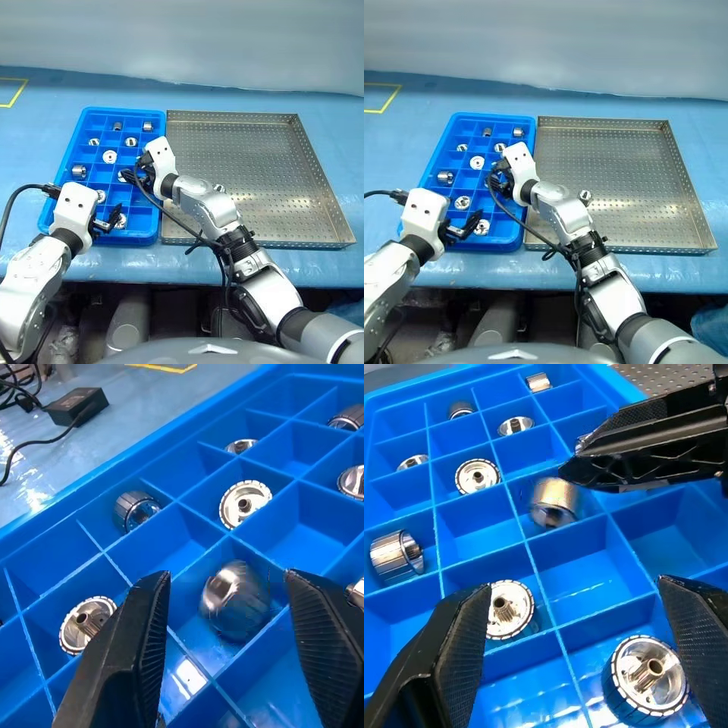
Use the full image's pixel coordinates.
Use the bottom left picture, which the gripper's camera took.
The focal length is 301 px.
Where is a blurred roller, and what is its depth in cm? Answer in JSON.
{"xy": [233, 598], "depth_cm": 14.2}
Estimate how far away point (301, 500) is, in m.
0.185
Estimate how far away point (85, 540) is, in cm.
21.0
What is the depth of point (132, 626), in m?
0.070
